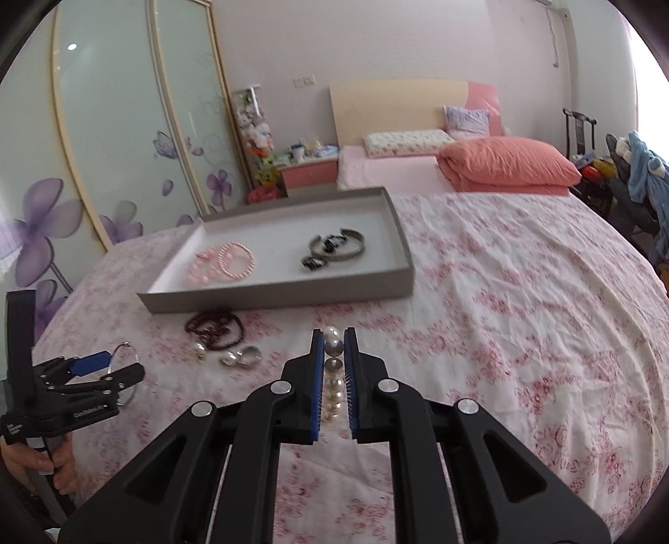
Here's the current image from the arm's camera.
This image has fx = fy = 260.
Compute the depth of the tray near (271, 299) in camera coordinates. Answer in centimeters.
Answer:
23.9 cm
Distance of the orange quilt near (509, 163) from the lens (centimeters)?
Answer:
85.6 cm
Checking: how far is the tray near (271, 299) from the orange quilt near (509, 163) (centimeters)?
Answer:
114.0 cm
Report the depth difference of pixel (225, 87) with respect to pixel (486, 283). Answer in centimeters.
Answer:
143.9 cm
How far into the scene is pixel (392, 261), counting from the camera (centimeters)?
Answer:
27.6 cm
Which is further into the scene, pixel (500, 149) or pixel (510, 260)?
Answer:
pixel (500, 149)
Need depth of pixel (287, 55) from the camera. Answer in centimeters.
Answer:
153.9 cm
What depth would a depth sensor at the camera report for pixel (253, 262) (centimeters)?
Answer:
31.3 cm
